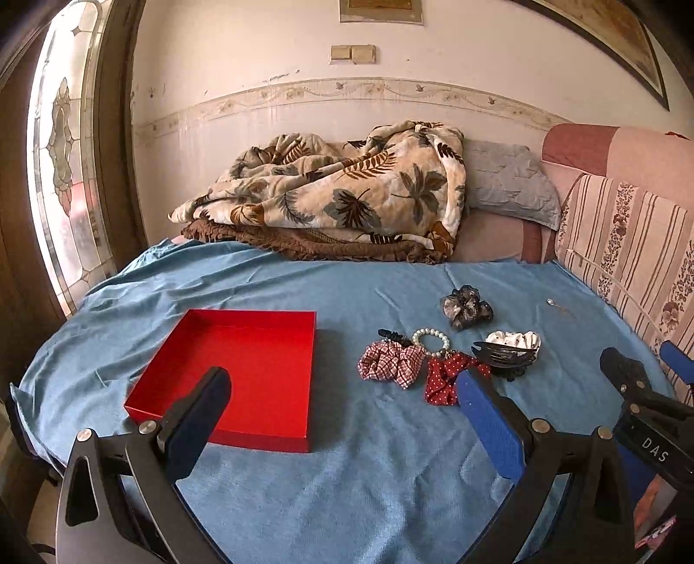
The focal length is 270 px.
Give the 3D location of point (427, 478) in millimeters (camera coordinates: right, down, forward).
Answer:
(84, 190, 213)

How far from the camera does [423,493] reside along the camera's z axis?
0.652 feet

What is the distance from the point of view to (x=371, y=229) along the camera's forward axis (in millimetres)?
667

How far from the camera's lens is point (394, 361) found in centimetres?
34.1

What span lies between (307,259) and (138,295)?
46.4cm

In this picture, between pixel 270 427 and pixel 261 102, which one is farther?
pixel 261 102

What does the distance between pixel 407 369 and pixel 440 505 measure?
0.180m

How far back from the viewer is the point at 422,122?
77.1 centimetres

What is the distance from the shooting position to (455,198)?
1.997ft

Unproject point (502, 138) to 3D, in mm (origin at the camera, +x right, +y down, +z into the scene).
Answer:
(625, -605, 792)

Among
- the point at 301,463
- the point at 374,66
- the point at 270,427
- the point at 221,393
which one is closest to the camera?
the point at 221,393

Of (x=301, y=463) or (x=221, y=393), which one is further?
(x=301, y=463)

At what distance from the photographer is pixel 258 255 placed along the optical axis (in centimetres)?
68.2

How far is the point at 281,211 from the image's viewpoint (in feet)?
2.189

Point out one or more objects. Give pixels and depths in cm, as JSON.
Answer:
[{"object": "white dotted scrunchie", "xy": [518, 341], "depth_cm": 33.7}, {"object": "blue sheet", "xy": [369, 490], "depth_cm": 20.6}]

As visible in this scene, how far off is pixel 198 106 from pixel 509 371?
1.352 metres

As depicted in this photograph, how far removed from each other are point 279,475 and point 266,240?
63.3cm

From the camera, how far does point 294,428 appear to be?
0.273 metres
